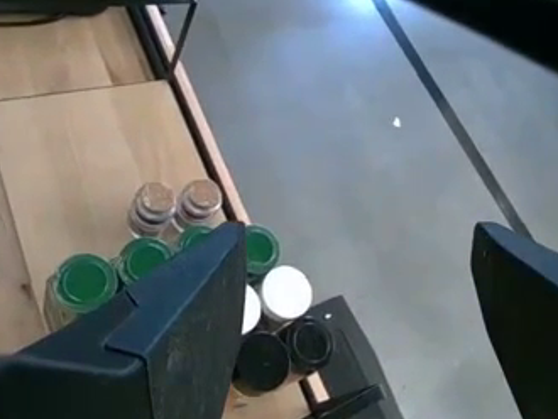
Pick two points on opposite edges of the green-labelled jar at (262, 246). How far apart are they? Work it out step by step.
Physical size ≈ 4.4 cm
Opposite edges: (262, 227), (262, 277)
Size in pixels = 277 - 227 = 50 px
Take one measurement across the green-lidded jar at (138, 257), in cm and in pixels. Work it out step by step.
Physical size ≈ 4.0 cm
Opposite edges: (117, 272), (162, 242)
Size in pixels = √((162 - 117)² + (272 - 242)²) = 54 px
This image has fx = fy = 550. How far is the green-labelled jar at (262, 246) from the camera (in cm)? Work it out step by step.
Depth = focal length × physical size / size in pixels = 550 × 4.4 / 50 = 48.4 cm
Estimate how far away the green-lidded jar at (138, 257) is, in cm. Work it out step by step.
Depth = focal length × physical size / size in pixels = 550 × 4.0 / 54 = 40.7 cm
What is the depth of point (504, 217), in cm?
202.1
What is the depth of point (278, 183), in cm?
168.7
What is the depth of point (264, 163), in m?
1.71
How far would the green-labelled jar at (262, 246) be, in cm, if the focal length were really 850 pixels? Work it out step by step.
Depth = focal length × physical size / size in pixels = 850 × 4.4 / 50 = 74.8 cm
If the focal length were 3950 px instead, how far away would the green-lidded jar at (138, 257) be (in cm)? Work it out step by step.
Depth = focal length × physical size / size in pixels = 3950 × 4.0 / 54 = 292.6 cm
